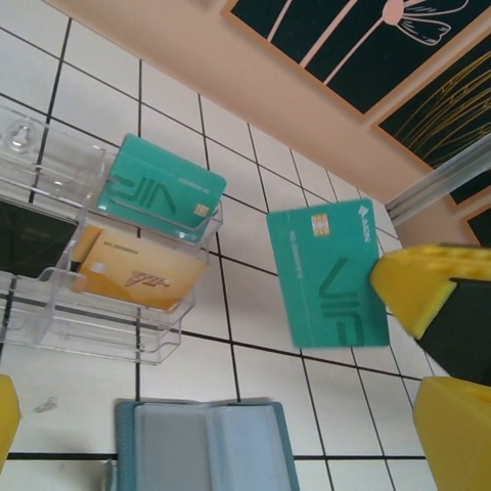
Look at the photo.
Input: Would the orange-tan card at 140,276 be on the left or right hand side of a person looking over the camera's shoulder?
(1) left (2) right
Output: 1
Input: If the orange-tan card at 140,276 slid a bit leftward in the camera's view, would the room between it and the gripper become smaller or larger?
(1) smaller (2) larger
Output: 2
